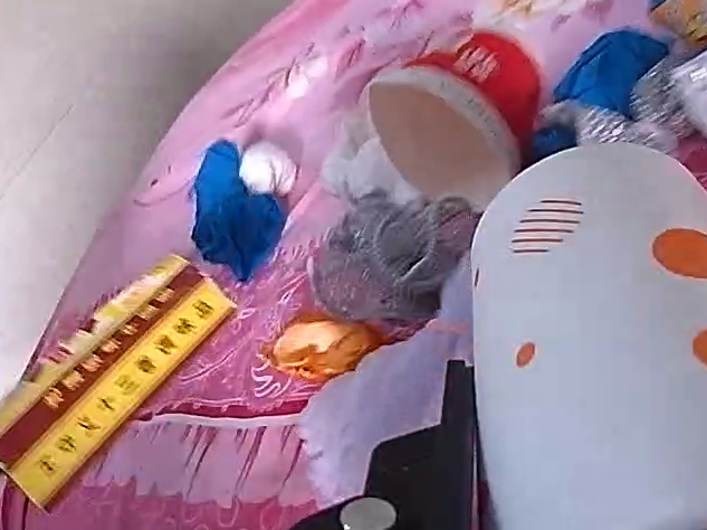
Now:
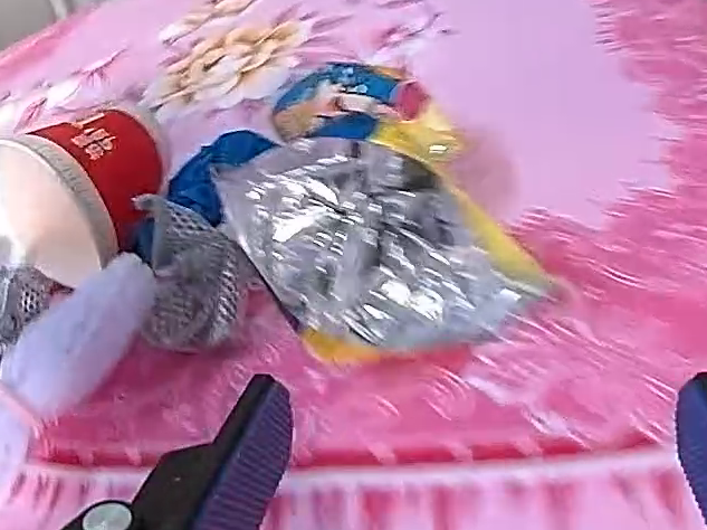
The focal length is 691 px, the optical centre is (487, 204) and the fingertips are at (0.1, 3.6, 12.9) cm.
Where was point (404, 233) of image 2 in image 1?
out of view
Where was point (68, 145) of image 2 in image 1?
[454, 70]
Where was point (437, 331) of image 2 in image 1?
out of view
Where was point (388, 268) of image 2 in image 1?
out of view
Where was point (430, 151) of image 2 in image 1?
out of view
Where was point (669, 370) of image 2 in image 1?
out of view
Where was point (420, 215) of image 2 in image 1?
out of view
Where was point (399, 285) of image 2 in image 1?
out of view
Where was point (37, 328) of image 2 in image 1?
[476, 253]
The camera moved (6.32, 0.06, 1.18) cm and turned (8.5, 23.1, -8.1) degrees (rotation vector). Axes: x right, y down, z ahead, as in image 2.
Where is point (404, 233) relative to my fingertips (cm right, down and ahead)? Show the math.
In image 1: out of view, so can't triangulate
Depth ≈ 25.0 cm
Right of the camera = (x − centre x) × depth / focal length = (404 − 487) × 25.0 / 691 = -3.0 cm
Down from the camera = (y − centre y) × depth / focal length = (233 − 204) × 25.0 / 691 = 1.0 cm
From the fingertips = (right, down, depth) − fingertips = (-3.0, 1.0, 25.0) − (0.1, 3.6, 12.9) = (-3.1, -2.6, 12.1) cm
Is that point where the fingertips would close? no
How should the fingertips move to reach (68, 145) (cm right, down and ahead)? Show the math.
In image 1: (454, 70)
Lens distortion: too large to triangulate
Depth ≈ 28.4 cm
Right of the camera ≈ -19.9 cm
Down from the camera ≈ -2.8 cm
From the fingertips = (right, down, depth) − fingertips = (-19.9, -2.8, 28.4) − (0.1, 3.6, 12.9) = (-20.0, -6.4, 15.5) cm
Is that point where the fingertips would close? no
